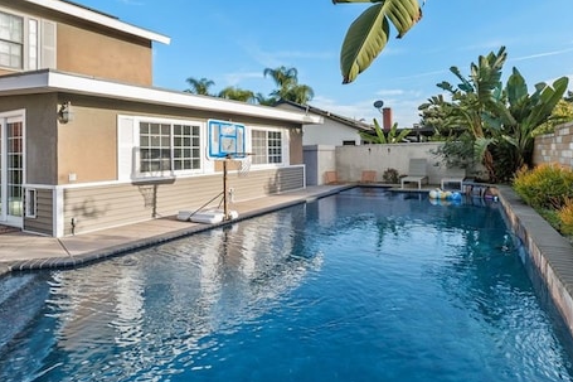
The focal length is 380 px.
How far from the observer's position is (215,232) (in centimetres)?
966

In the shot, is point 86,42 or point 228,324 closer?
point 228,324

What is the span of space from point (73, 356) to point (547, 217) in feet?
29.7

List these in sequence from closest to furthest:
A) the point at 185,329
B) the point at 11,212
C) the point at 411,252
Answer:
the point at 185,329 < the point at 411,252 < the point at 11,212

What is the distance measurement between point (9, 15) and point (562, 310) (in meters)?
14.2

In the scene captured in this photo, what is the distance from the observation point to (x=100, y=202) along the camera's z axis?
9118mm

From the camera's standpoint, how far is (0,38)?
1050cm

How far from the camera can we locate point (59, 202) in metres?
8.25

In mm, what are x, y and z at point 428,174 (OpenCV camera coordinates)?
(7497, -916, 20387)

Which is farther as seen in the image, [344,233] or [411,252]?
[344,233]

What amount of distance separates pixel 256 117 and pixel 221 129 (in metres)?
3.46

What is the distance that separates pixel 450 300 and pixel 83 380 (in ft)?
14.8

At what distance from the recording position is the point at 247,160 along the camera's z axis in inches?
576

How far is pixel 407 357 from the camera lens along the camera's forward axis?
4.05 metres

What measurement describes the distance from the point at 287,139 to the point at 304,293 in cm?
1213

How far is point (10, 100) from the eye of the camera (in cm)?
885

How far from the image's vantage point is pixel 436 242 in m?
8.87

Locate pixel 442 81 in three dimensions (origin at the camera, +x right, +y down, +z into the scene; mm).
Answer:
(6892, -4879, 16766)

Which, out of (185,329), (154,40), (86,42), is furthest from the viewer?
(154,40)

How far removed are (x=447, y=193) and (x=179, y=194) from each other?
35.4ft

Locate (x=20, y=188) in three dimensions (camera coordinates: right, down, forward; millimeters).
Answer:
(-6371, -77, 9072)

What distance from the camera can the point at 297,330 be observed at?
459 centimetres

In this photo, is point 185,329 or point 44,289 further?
point 44,289
